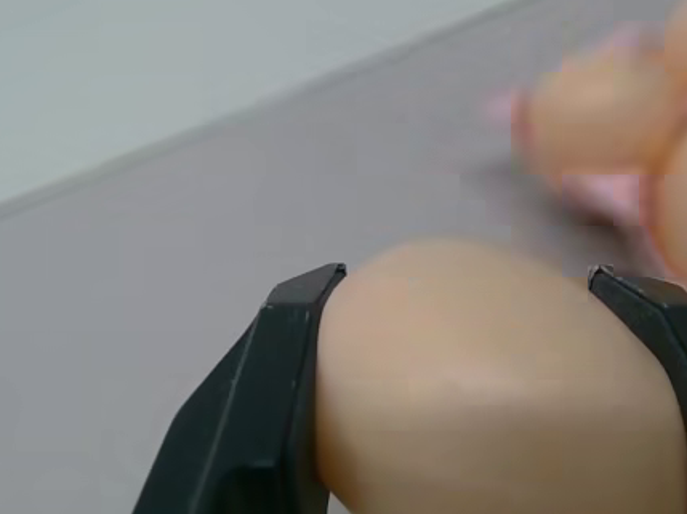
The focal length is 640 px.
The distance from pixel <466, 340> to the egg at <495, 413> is 9 mm.
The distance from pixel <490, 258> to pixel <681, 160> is 77 mm.
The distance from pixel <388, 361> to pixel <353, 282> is 15 mm.
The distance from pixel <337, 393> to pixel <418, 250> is 23 mm.
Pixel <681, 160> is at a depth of 130 mm.
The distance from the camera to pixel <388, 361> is 69 mm.
